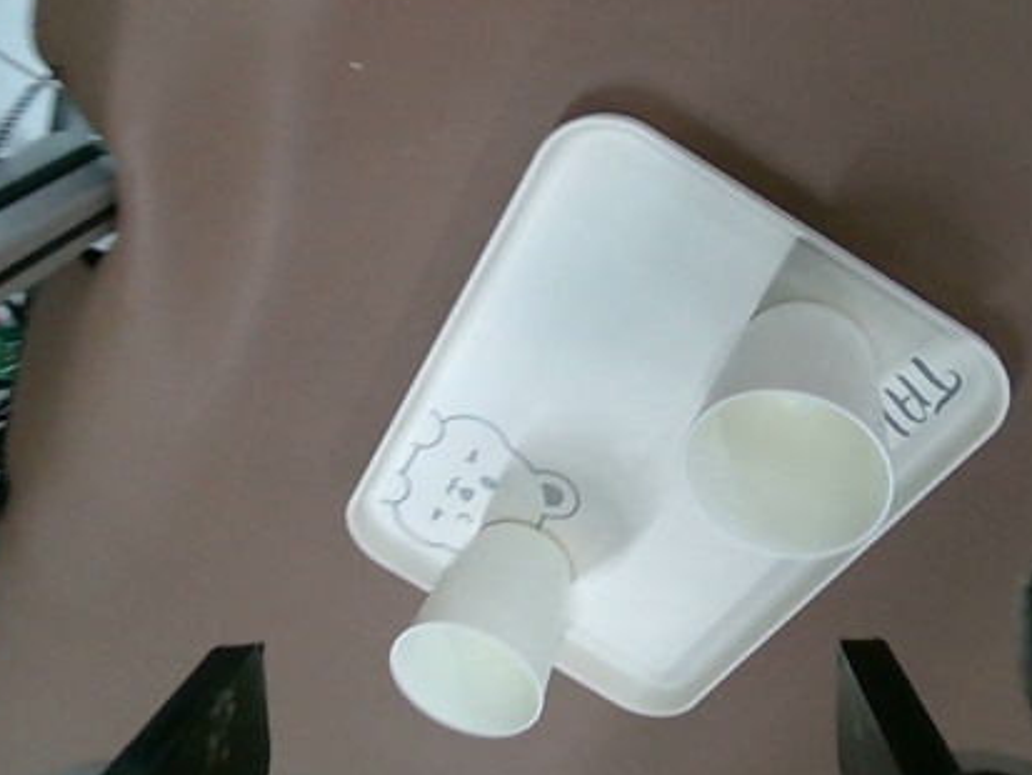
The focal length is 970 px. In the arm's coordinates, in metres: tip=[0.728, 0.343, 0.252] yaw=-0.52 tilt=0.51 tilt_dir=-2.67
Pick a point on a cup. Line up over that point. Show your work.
Cup: at (785, 456)
Spot straight below the gripper: (768, 133)
Gap right in the picture ≈ 0.023 m
Gap up in the picture ≈ -0.104 m
Picture right, in the arm's axes = (cos(yaw), sin(yaw)) = (cos(-0.52), sin(-0.52)) = (0.868, -0.497)
Picture up, in the arm's axes = (-sin(yaw), cos(yaw)) = (0.497, 0.868)
Move = gap right * picture right + gap up * picture up = 0.023 * (0.868, -0.497) + (-0.104) * (0.497, 0.868) = (-0.032, -0.102) m
Goal = tip + move = (0.728, 0.343) + (-0.032, -0.102) = (0.696, 0.241) m
Length of the move = sqrt((-0.032)^2 + (-0.102)^2) = 0.107 m
Already lined up (within 0.02 m)? 0.107 >= 0.02, so no
